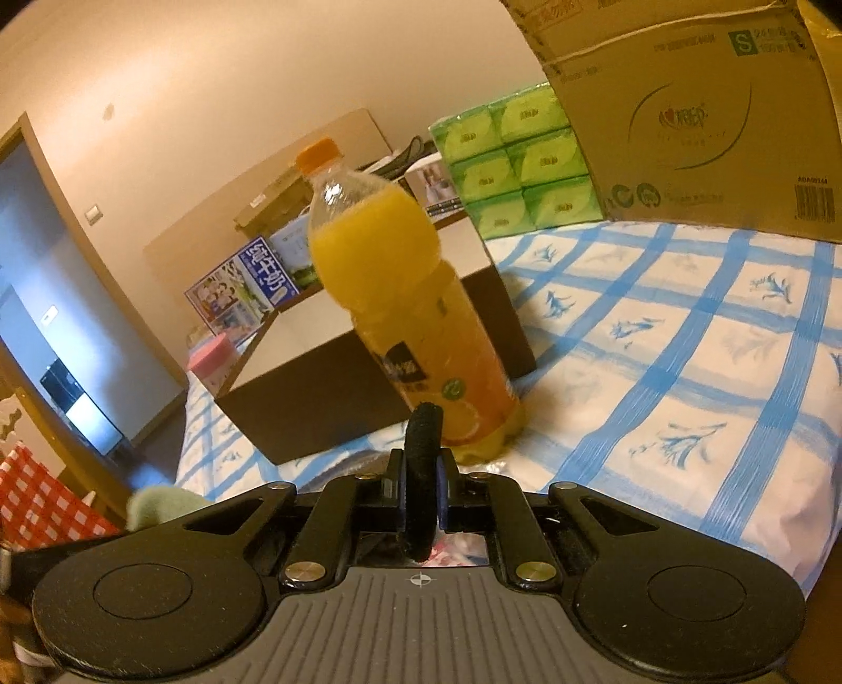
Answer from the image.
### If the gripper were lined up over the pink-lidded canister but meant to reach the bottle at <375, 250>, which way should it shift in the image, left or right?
right

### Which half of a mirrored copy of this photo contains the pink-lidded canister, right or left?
right

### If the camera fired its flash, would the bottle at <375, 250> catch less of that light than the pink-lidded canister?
no

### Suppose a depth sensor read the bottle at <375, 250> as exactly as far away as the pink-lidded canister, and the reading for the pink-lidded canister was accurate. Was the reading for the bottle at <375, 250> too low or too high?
too high

